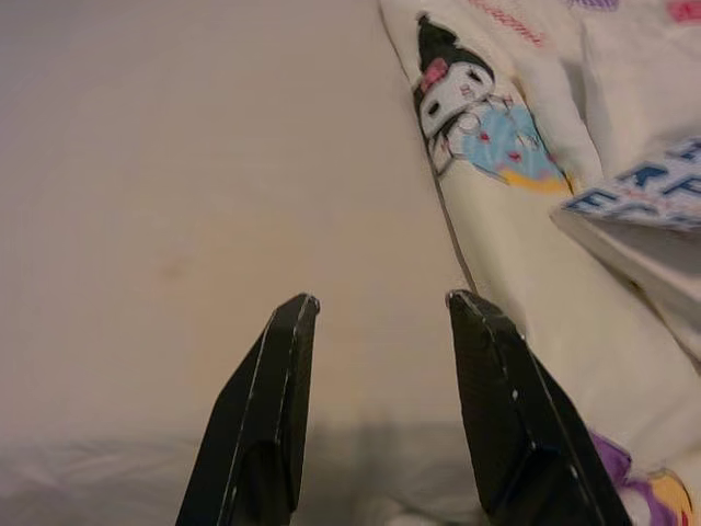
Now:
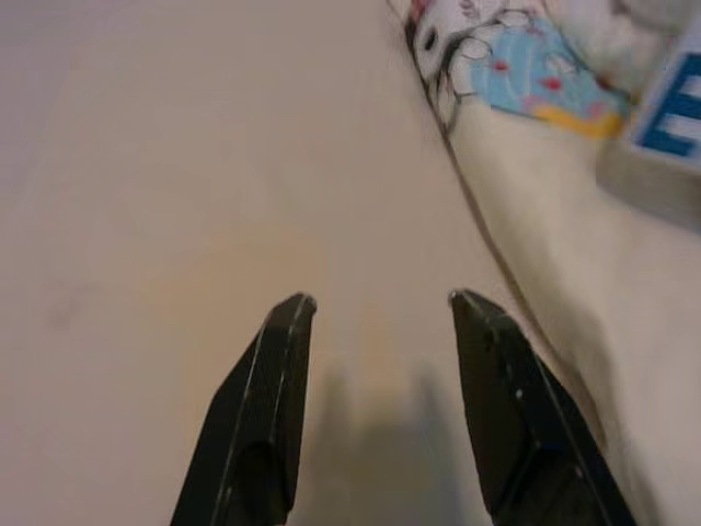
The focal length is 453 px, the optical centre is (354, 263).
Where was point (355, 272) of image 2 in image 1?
[370, 267]
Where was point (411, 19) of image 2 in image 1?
[420, 87]
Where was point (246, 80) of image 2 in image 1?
[291, 115]
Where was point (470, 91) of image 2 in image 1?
[461, 152]
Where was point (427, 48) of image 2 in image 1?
[430, 113]
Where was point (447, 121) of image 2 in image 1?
[439, 168]
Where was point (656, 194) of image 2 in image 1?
[572, 237]
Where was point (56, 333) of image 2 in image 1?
[156, 287]
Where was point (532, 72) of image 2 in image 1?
[504, 145]
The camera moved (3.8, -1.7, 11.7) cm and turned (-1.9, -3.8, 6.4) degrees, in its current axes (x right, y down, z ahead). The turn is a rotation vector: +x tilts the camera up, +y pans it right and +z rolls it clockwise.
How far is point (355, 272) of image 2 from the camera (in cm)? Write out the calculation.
Same point in image 1: (370, 267)
Lens distortion: small
Without the rotation = (370, 267) rotated by (1.9, 3.8, -6.4) degrees = (400, 248)
Parallax in x = 400 − 355 = 45 px
Pixels from centre = 400 − 354 = 46 px
Depth = (focal length × move right − pixels from centre × move ahead) ÷ parallax = (453 × 3.8 − 46 × 11.7) ÷ 45 = (1721.4 − 538.2) ÷ 45 = 1183.2 ÷ 45 = 26.3 cm
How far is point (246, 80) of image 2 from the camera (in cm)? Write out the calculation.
Same point in image 1: (291, 115)
Lens distortion: small
Without the rotation = (291, 115) rotated by (1.9, 3.8, -6.4) degrees = (304, 106)
Parallax in x = 304 − 246 = 58 px
Pixels from centre = 304 − 354 = -50 px
Depth = (focal length × move right − pixels from centre × move ahead) ÷ parallax = (453 × 3.8 − (-50) × 11.7) ÷ 58 = (1721.4 − (-585)) ÷ 58 = 2306.4 ÷ 58 = 39.8 cm
